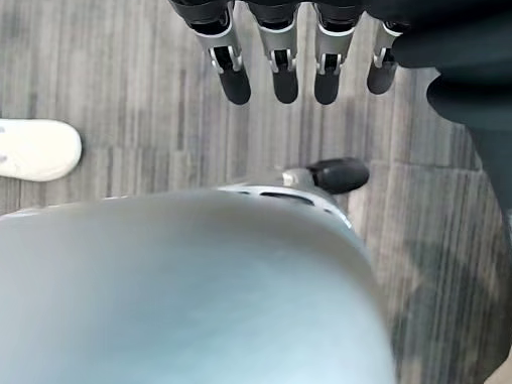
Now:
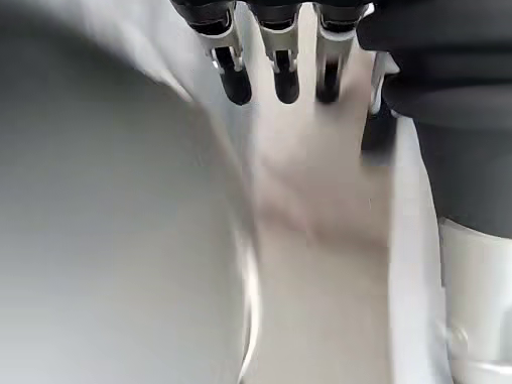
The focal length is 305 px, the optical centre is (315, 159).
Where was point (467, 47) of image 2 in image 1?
on the gripper
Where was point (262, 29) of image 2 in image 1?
on the gripper
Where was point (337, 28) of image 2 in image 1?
on the gripper
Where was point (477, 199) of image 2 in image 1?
on the gripper
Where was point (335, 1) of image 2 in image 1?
on the gripper
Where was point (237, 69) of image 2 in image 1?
on the gripper
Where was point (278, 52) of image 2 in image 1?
on the gripper
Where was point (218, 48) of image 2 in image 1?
on the gripper
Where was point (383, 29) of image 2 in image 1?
on the gripper
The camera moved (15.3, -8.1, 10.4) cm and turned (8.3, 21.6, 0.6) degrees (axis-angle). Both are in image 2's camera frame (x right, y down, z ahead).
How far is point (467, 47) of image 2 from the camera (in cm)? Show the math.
Match in image 1: it moves with the camera, so can't triangulate
Depth ≈ 5.6 cm
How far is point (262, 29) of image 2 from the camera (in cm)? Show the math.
Match in image 1: it moves with the camera, so can't triangulate
Depth ≈ 14.3 cm
